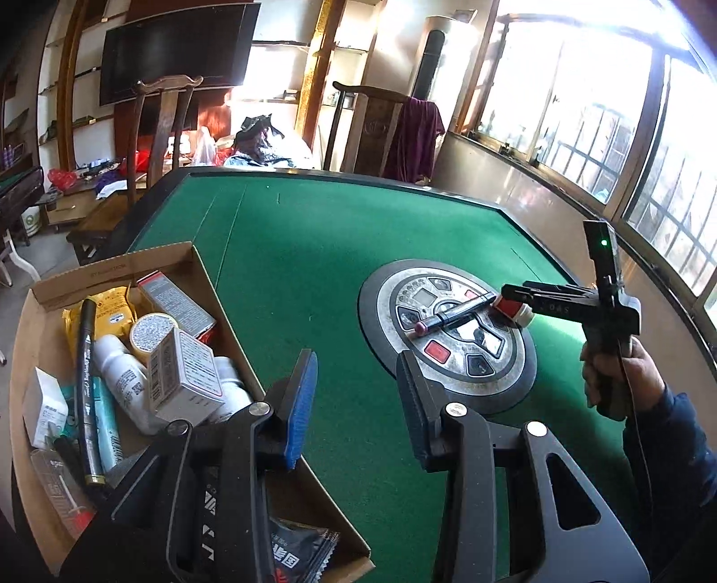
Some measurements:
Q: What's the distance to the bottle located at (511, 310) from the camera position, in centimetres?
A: Looking through the camera, the bottle located at (511, 310) is about 30.9 cm away.
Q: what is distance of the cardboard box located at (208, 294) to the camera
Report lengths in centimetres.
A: Seen from the camera, the cardboard box located at (208, 294) lies at a depth of 21.0 cm.
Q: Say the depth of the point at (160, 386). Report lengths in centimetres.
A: The camera is separated from the point at (160, 386) by 11.9 cm.
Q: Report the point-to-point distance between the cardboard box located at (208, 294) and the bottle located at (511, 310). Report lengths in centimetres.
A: From the cardboard box located at (208, 294) to the bottle located at (511, 310) it is 33.7 cm.
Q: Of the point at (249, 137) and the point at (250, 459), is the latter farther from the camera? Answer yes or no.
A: no
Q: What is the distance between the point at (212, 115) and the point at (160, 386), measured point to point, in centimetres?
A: The 3D distance between the point at (212, 115) and the point at (160, 386) comes to 220.6 cm.
